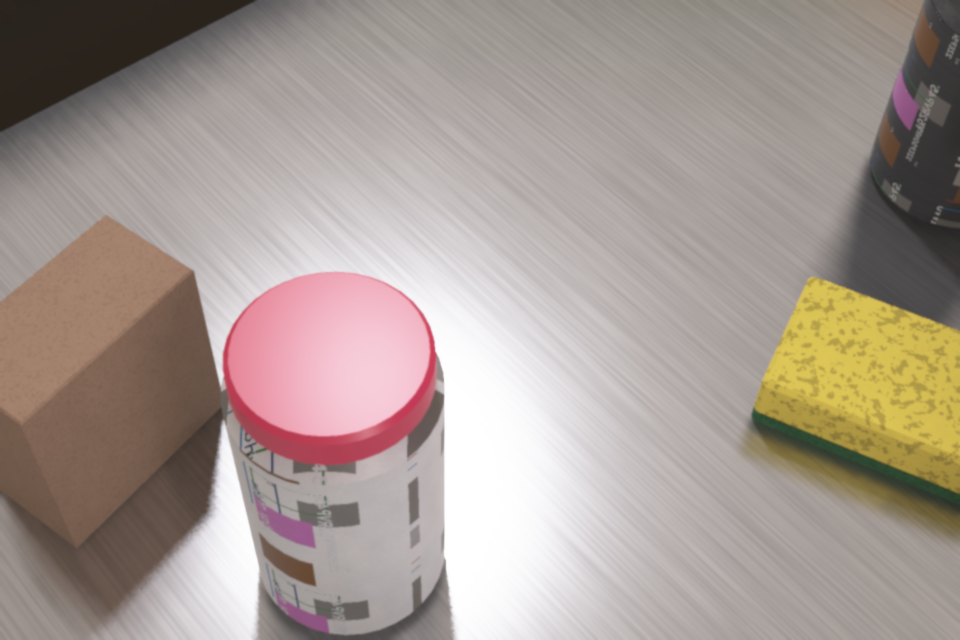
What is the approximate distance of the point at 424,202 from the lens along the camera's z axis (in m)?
0.638

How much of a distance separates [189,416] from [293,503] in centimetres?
13.5

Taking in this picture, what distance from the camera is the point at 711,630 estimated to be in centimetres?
51.2

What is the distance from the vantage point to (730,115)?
0.676 m

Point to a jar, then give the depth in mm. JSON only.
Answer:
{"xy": [339, 448], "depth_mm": 405}

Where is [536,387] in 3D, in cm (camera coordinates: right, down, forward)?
(2.4, 2.8, 57.7)

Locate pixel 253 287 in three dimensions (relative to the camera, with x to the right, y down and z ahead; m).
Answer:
(-0.100, -0.014, 0.606)

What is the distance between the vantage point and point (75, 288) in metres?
0.491

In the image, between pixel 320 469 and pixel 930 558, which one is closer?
pixel 320 469

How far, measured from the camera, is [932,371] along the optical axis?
551 mm

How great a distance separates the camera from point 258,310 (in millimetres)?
430

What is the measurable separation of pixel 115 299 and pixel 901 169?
353mm

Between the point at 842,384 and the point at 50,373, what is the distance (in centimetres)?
30.1

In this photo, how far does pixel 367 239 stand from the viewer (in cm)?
62.4

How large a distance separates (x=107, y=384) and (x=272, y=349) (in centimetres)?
9.7

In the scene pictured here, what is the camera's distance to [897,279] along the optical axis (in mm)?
616

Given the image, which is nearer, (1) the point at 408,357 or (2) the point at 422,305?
(1) the point at 408,357

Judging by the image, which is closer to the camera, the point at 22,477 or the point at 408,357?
the point at 408,357
